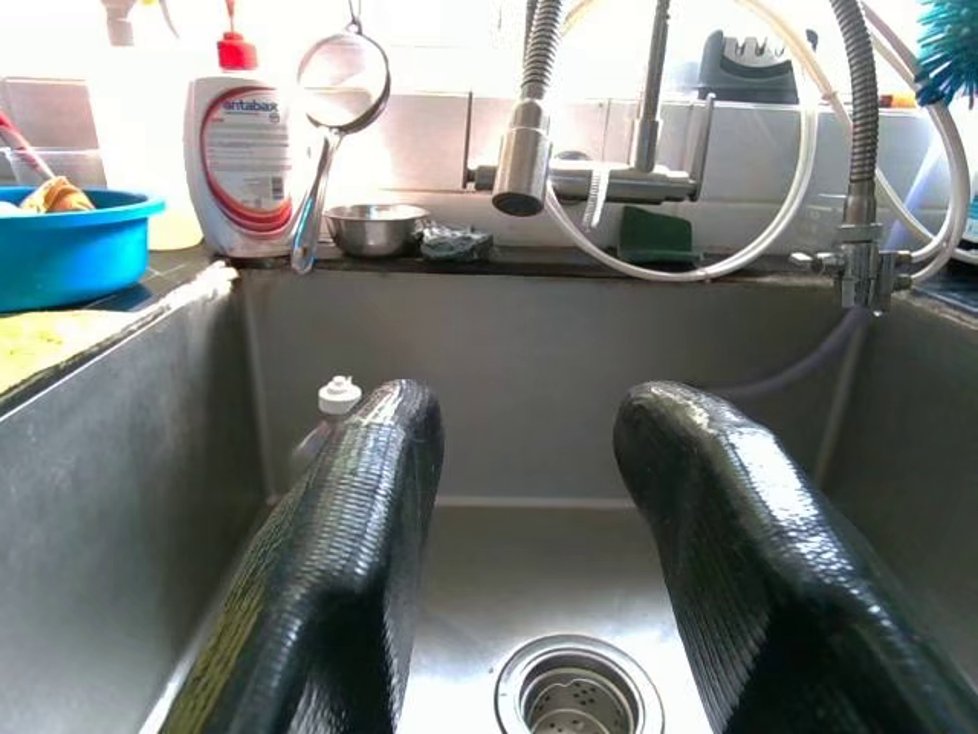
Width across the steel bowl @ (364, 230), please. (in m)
roughly 0.074 m
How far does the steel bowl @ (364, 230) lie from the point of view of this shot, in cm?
roughly 47.9 cm
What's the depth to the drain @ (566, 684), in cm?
roughly 41.3 cm
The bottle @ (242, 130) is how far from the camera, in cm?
roughly 44.7 cm
